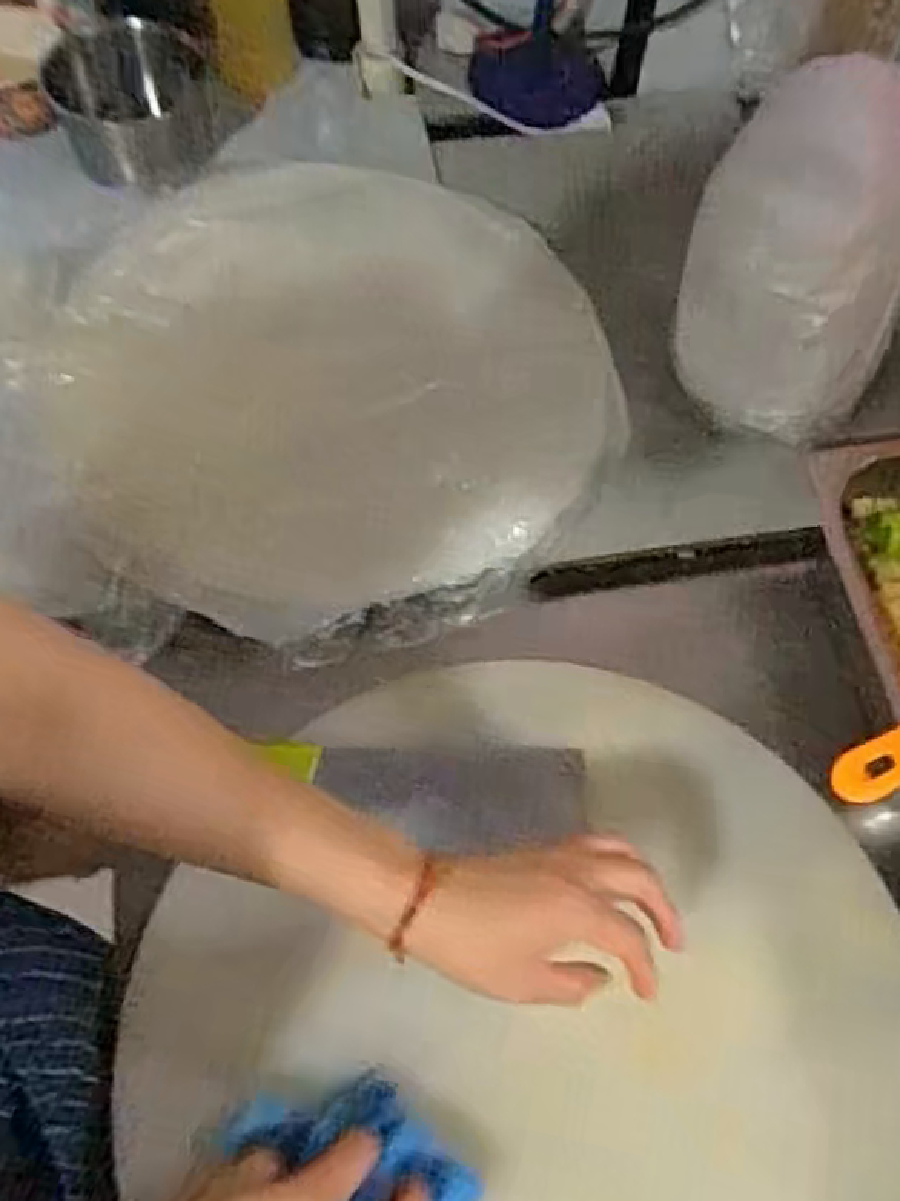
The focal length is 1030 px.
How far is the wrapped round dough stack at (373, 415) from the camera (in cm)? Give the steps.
Edge pixels: (50, 411), (628, 411)
Physical span ≈ 41.3 cm
Apparent span = 628 - 50 = 578 px
Distance = focal length * physical span / apparent span = 1030 * 41.3 / 578 = 73.6 cm
